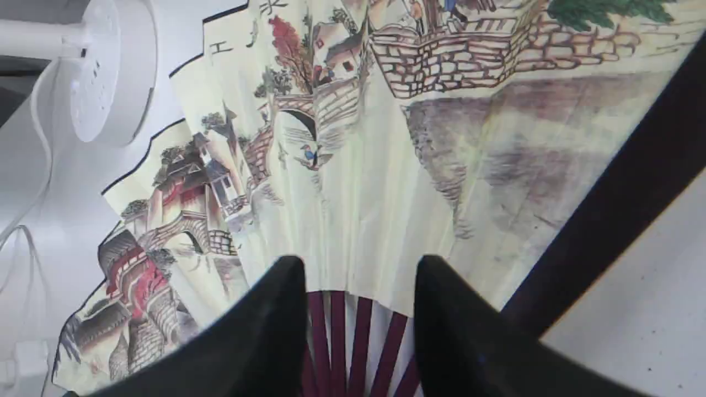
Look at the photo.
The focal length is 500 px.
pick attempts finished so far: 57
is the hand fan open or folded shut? spread open
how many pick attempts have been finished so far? 57 pick attempts have been finished so far.
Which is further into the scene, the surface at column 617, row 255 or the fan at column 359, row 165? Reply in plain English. Probably the fan at column 359, row 165.
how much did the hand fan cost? i can't tell the price from the photo.
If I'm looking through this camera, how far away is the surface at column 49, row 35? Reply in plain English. It's roughly 47.8 cm from the lens.
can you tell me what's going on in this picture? a painted hand fan with dark ribs is spread out on a pale surface, with dark gripper fingers in front of it and a white round object and cable off to the left.
